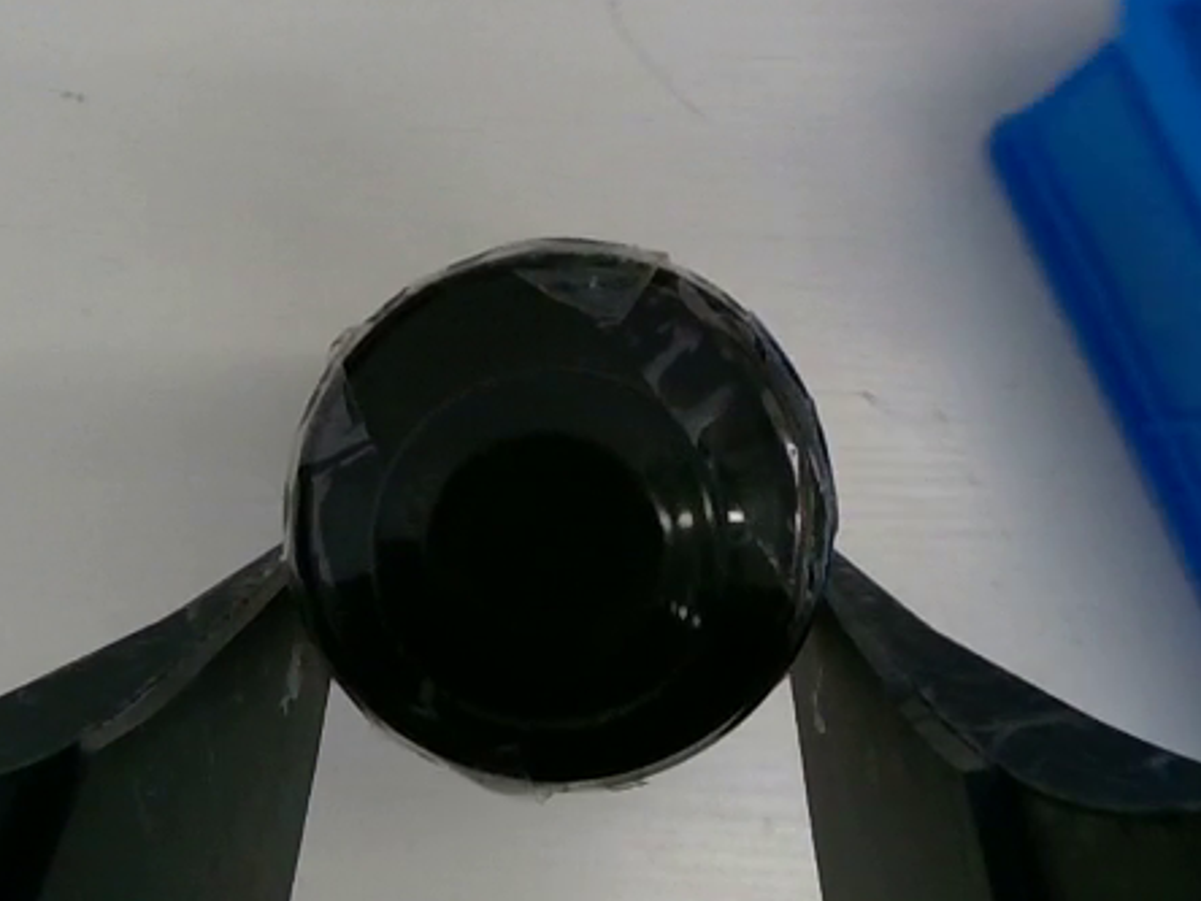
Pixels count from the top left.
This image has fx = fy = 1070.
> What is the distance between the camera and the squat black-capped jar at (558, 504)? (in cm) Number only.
10.6
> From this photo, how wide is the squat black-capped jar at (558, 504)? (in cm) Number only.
5.7
